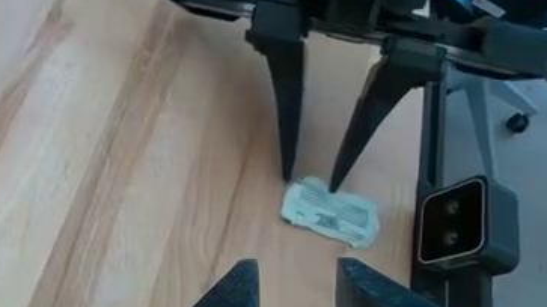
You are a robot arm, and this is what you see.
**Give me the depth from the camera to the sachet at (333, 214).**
Estimated at 26.5 centimeters.

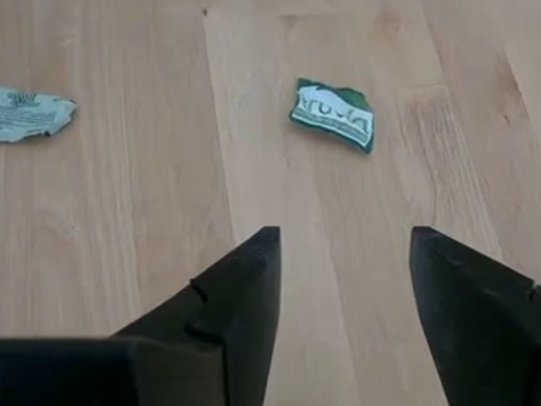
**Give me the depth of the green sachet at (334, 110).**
Estimated at 25.3 centimeters.

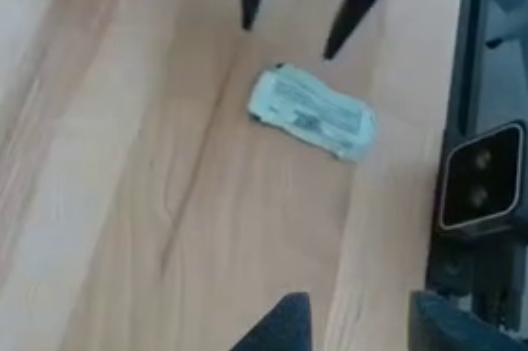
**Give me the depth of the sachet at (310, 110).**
Estimated at 26.2 centimeters.

